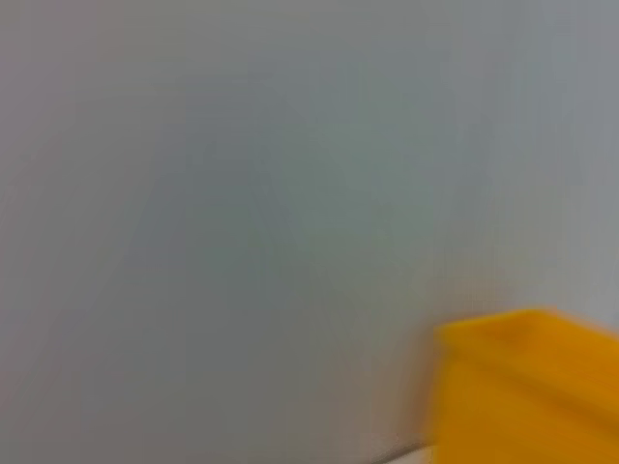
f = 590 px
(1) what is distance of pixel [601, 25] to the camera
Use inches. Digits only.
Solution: 22.5
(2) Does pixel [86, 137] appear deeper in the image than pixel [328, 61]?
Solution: No.
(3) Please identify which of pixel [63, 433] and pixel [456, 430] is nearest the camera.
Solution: pixel [63, 433]
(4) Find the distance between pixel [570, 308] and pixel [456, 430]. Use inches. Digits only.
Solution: 13.9
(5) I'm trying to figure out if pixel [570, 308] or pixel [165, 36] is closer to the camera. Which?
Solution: pixel [165, 36]
